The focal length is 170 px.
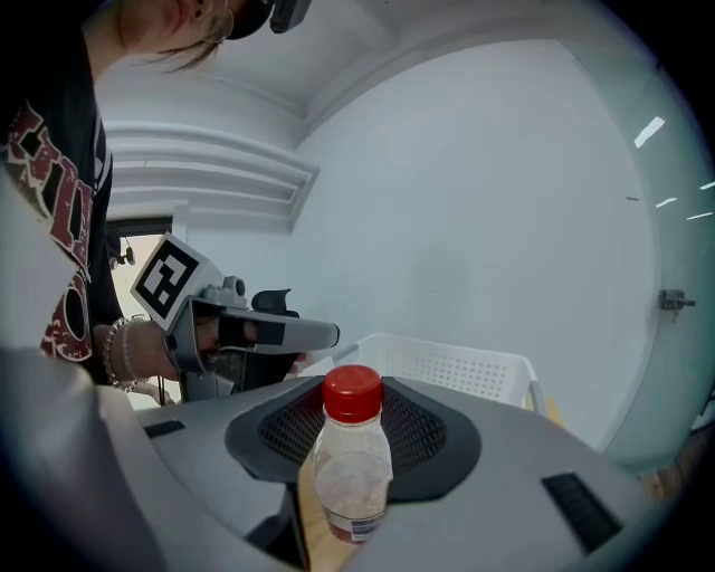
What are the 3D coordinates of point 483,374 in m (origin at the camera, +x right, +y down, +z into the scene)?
(0.262, 0.170, 0.278)

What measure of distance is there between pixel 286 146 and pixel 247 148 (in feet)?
2.610

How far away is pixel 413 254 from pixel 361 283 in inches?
15.23

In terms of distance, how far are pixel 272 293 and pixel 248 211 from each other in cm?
82.1

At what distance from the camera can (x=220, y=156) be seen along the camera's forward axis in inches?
30.74

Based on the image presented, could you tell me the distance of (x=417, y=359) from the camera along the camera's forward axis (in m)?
0.377

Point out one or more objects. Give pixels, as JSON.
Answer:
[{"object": "upright bottle", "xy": [351, 465]}]

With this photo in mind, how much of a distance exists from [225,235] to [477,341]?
1838 mm

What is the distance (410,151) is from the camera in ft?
2.423

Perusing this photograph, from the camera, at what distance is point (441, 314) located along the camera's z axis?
0.784 meters

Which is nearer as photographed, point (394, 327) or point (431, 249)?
point (431, 249)

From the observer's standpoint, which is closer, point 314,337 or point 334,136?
point 314,337

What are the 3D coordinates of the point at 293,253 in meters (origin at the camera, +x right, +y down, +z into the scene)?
(-0.603, -0.376, 1.559)

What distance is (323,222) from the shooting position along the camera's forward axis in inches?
48.77

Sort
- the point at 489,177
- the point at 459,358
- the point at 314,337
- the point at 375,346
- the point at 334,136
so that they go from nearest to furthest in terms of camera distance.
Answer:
1. the point at 314,337
2. the point at 459,358
3. the point at 375,346
4. the point at 489,177
5. the point at 334,136

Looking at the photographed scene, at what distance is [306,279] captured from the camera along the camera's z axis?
4.818 feet

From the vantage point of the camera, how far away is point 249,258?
1.306 meters

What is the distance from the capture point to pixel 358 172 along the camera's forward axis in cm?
97.2
